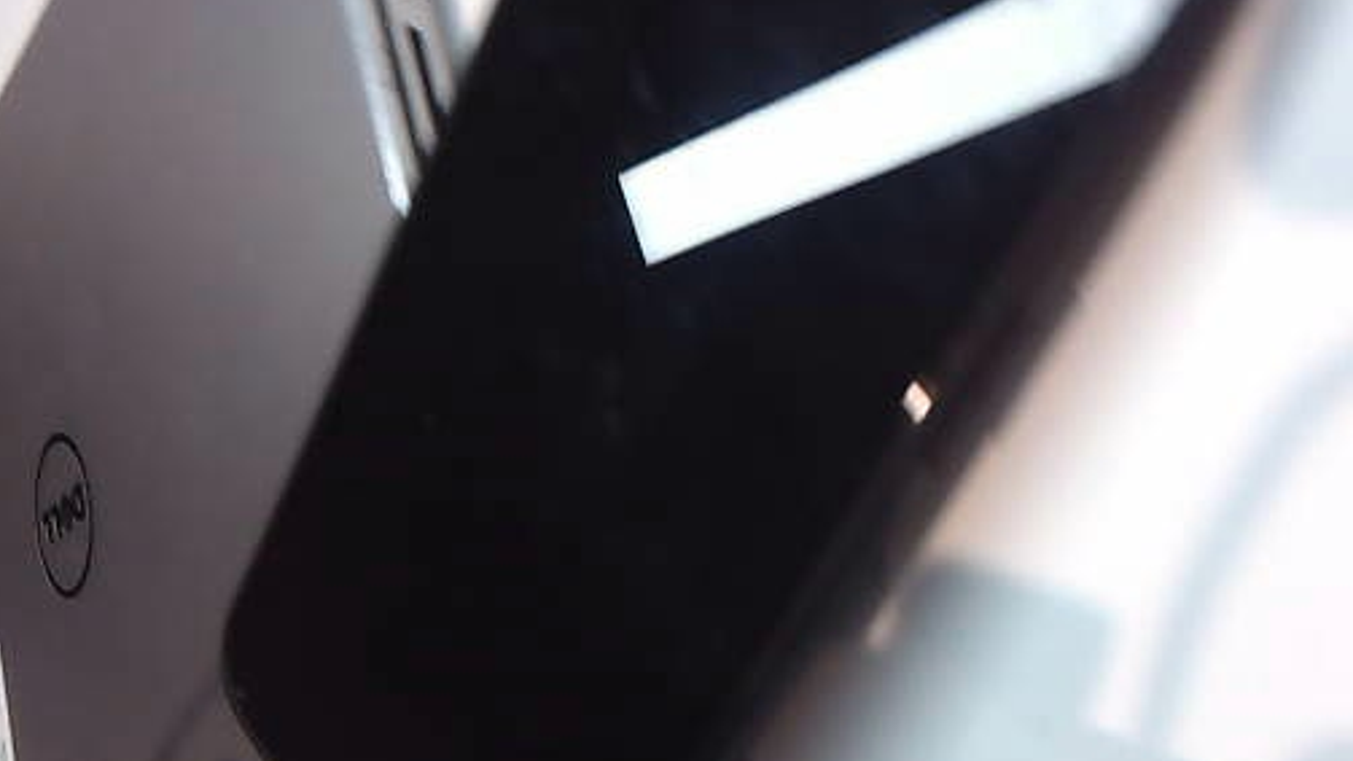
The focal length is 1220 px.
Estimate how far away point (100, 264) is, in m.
0.273
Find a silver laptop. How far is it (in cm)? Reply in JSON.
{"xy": [135, 289], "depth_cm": 26.0}
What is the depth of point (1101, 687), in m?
0.125
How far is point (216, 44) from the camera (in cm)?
22.6
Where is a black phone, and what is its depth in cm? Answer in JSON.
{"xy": [824, 82], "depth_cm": 12.5}
